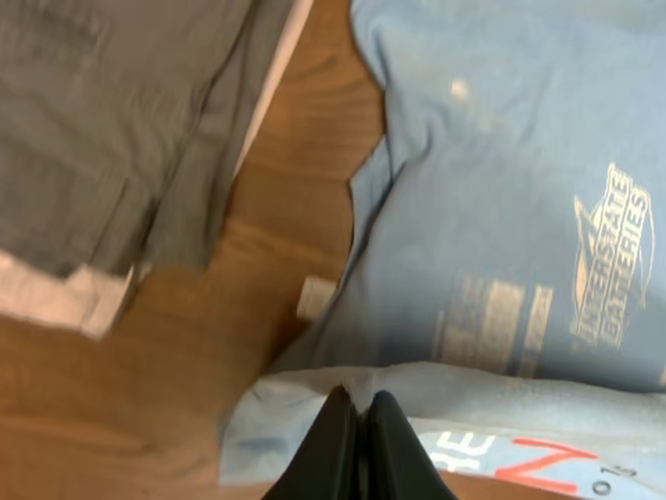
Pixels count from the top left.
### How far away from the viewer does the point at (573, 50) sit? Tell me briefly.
0.287 m, roughly.

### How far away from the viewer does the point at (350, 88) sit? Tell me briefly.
0.294 m, roughly.

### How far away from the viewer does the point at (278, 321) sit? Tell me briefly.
0.306 m, roughly.

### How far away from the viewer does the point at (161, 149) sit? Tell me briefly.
0.228 m, roughly.

